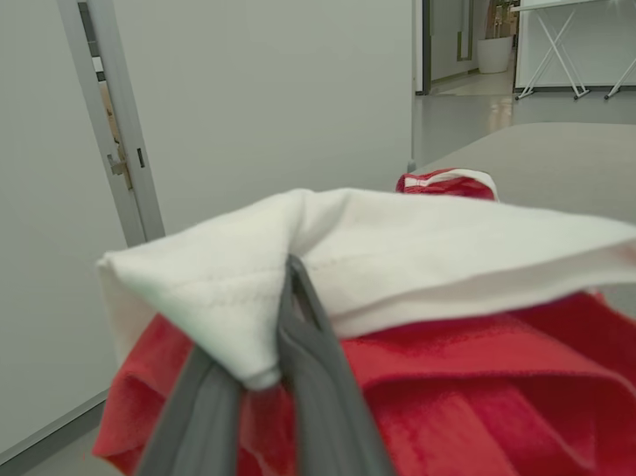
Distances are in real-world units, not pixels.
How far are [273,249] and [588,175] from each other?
0.823 m

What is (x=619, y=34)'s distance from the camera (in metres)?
3.234

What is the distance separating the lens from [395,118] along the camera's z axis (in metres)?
1.353

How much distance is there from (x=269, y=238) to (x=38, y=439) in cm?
83.5

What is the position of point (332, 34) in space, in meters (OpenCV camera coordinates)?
(0.035, -0.494, 1.057)

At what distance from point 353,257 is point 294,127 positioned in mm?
956

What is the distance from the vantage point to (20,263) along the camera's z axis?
1.992ft

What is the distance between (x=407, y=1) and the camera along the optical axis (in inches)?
50.12

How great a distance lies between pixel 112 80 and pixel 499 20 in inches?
188.56

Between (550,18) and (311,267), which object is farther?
(550,18)

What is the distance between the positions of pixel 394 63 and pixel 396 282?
130.9cm

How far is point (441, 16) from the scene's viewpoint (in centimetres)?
422.4

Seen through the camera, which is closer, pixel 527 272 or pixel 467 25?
pixel 527 272

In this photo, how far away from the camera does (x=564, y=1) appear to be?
3.335m

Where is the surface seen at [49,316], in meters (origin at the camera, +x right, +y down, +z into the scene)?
(-0.446, 0.132, 0.656)

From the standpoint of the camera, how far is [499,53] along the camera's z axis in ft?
15.111

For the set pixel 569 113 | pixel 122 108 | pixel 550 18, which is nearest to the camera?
pixel 122 108

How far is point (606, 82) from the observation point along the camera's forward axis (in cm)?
340.1

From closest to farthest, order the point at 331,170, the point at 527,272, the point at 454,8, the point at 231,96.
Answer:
the point at 527,272, the point at 231,96, the point at 331,170, the point at 454,8

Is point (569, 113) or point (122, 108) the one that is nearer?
point (122, 108)

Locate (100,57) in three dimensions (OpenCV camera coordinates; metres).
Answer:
(-0.351, -0.297, 0.654)

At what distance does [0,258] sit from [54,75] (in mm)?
293

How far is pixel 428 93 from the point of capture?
4.313 metres
